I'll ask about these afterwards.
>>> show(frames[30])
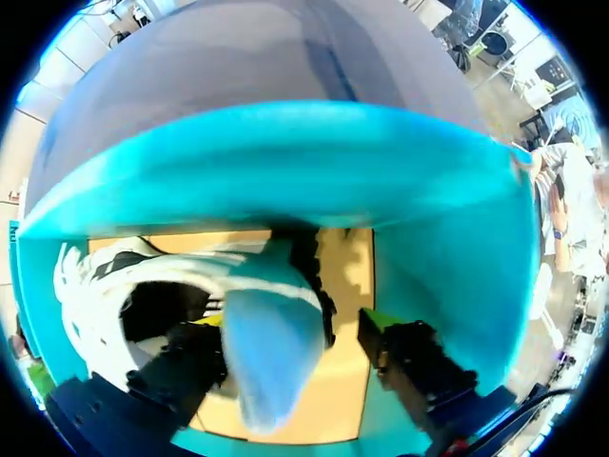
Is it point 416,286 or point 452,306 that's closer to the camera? Point 452,306.
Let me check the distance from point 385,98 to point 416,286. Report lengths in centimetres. 19.8cm.
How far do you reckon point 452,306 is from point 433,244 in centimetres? 3.1cm.
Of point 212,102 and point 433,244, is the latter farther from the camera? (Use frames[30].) No.
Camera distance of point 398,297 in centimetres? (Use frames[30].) 11.7cm.
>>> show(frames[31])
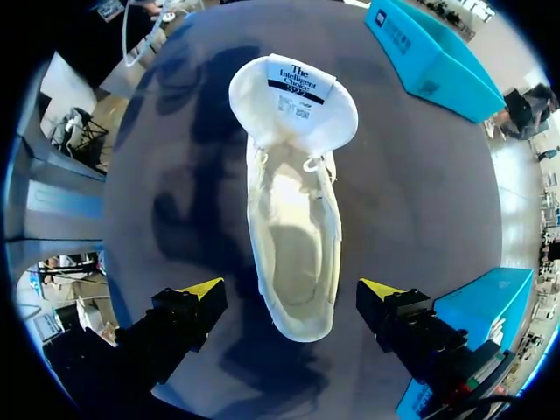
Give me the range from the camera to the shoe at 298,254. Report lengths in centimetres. 22.3cm.
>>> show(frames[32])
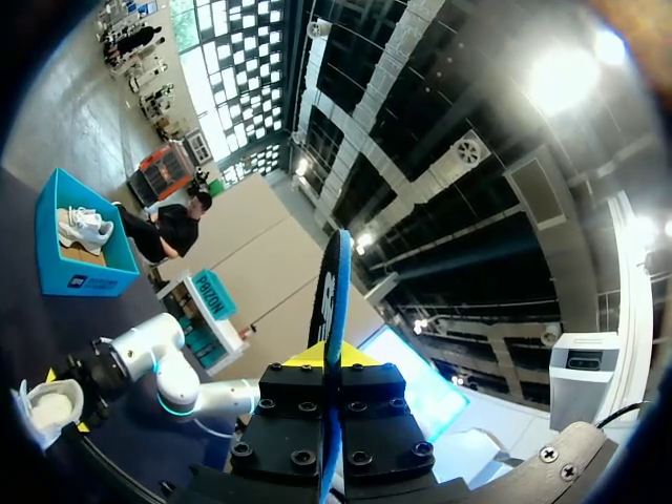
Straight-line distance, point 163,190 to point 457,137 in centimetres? 514.6cm.
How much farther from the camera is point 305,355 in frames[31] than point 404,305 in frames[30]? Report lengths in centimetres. 11.3cm.
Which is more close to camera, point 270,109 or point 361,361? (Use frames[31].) Point 270,109.
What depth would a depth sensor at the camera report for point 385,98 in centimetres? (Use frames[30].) 17.4cm.
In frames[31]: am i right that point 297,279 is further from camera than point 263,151 Yes.
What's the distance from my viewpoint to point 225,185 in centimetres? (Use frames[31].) 23.9cm.
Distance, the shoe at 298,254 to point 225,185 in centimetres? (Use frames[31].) 13.5cm.
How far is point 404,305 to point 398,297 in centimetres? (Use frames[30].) 1.0cm.
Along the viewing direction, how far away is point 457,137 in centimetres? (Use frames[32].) 323.8cm.
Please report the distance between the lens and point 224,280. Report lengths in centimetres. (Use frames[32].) 201.7cm.
